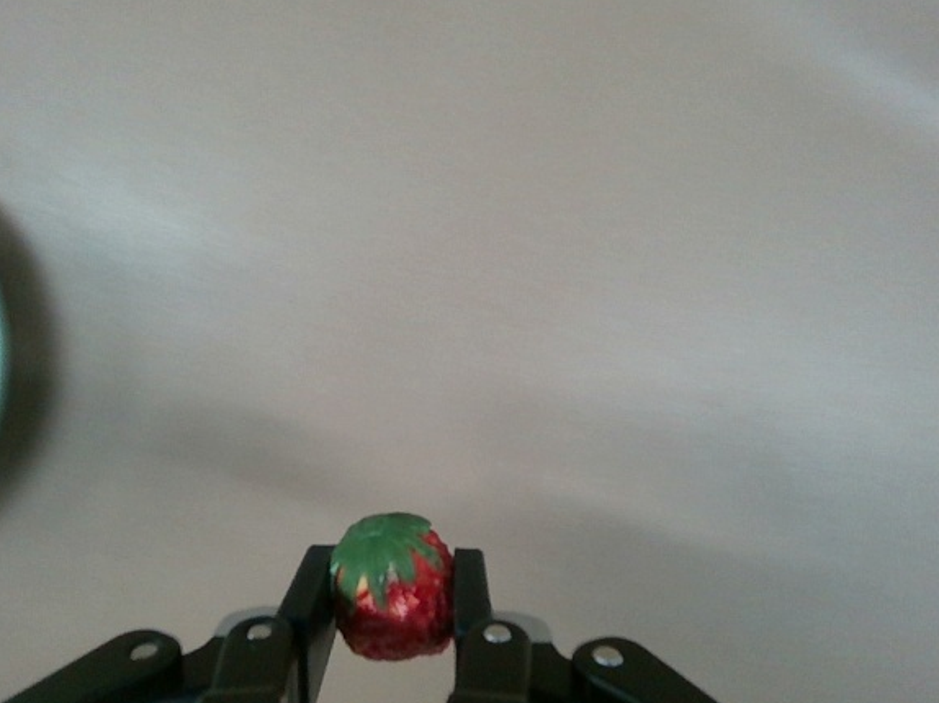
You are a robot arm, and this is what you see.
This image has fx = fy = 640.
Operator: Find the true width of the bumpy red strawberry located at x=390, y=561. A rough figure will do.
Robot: approx. 3 cm
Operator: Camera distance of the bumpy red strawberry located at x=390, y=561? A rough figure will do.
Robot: approx. 14 cm
